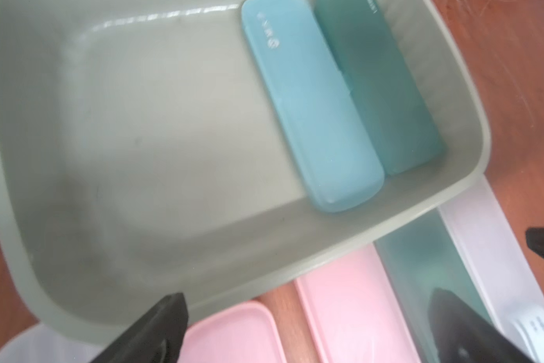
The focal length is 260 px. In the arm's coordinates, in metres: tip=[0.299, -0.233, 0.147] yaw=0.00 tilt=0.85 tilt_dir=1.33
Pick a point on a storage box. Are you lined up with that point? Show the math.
Storage box: at (148, 198)
Spot straight below the gripper: (281, 282)
Error right in the image ≈ -0.096 m
Error up in the image ≈ 0.053 m
Image right, in the arm's axes = (cos(yaw), sin(yaw)) = (cos(0.00), sin(0.00)) = (1.000, 0.000)
Image up, in the arm's axes = (-sin(yaw), cos(yaw)) = (0.000, 1.000)
Move = error right × image right + error up × image up = -0.096 × (1.000, 0.000) + 0.053 × (0.000, 1.000) = (-0.096, 0.053) m
Target = tip + move = (0.299, -0.233) + (-0.096, 0.053) = (0.203, -0.180) m
Length of the move = √((-0.096)² + 0.053²) = 0.110 m
Lined up (within 0.02 m)? 0.110 ≥ 0.02, so no
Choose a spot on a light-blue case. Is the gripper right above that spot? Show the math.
Light-blue case: at (333, 150)
Spot straight below the gripper: (281, 282)
Error right in the image ≈ 0.051 m
Error up in the image ≈ 0.097 m
Image right, in the arm's axes = (cos(yaw), sin(yaw)) = (cos(0.00), sin(0.00)) = (1.000, 0.000)
Image up, in the arm's axes = (-sin(yaw), cos(yaw)) = (0.000, 1.000)
Move = error right × image right + error up × image up = 0.051 × (1.000, 0.000) + 0.097 × (0.000, 1.000) = (0.051, 0.097) m
Target = tip + move = (0.299, -0.233) + (0.051, 0.097) = (0.350, -0.136) m
Length of the move = √(0.051² + 0.097²) = 0.110 m
Lined up (within 0.02 m)? 0.110 ≥ 0.02, so no
